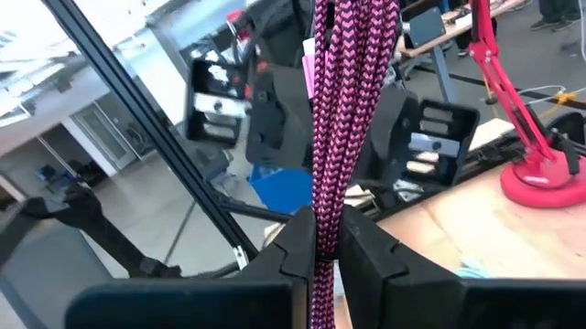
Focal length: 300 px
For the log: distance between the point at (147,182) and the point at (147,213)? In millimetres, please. 1007 millimetres
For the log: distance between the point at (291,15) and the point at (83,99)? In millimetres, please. 5907 millimetres
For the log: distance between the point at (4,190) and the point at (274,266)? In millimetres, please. 6533 millimetres
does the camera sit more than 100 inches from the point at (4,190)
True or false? True
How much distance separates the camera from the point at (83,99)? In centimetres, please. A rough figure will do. 489 centimetres
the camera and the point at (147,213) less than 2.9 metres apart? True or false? False
